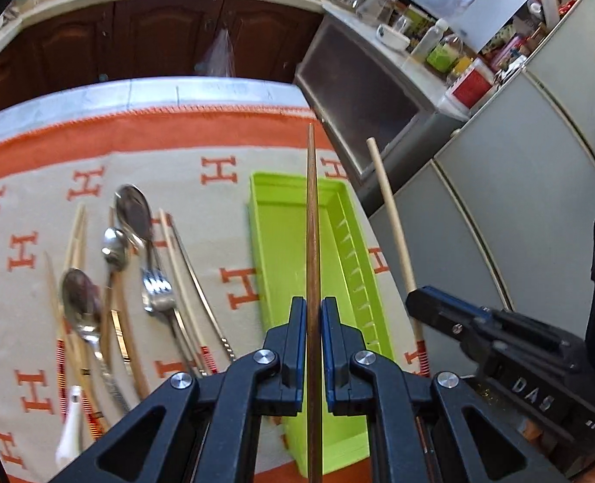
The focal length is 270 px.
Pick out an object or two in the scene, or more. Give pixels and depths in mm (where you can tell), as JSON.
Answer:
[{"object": "dark brown chopstick", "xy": [311, 223]}, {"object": "orange-bordered cloth", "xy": [223, 131], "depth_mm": 346}, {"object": "green tray", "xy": [274, 248], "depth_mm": 291}, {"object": "fork", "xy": [158, 291], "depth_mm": 212}]

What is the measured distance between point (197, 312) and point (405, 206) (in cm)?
59.0

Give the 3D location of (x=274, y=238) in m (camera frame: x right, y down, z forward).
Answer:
(-0.025, -0.004, 0.297)

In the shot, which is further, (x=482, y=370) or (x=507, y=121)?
(x=507, y=121)

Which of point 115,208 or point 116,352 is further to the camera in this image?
point 115,208

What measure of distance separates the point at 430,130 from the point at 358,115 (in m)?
0.24

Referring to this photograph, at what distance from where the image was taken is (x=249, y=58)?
832mm

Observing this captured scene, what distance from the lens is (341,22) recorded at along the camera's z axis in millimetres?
620

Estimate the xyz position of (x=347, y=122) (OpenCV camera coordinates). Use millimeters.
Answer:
(153, -367, 756)

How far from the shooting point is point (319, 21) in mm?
747

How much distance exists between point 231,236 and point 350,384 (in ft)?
0.76

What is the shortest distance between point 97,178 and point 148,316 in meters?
0.18

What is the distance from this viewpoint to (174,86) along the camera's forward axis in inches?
14.29

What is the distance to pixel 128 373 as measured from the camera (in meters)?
0.18

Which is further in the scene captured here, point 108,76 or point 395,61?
point 108,76

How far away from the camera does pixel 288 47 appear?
838 mm

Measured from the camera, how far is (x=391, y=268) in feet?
2.42

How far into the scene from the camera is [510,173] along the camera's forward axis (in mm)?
395
